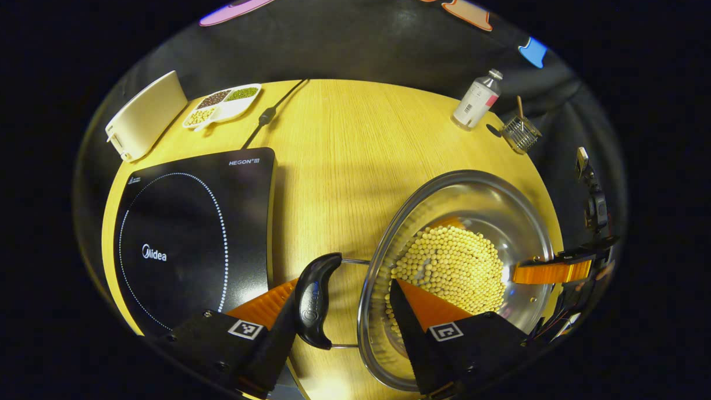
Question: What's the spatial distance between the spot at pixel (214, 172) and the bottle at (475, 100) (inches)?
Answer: 17.7in.

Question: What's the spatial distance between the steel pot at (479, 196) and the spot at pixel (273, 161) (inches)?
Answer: 8.4in.

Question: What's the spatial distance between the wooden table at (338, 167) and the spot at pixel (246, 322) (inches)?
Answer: 8.2in.

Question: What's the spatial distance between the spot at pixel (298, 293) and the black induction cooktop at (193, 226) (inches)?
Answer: 4.7in.

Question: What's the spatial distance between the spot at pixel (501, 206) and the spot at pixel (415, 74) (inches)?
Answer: 16.3in.

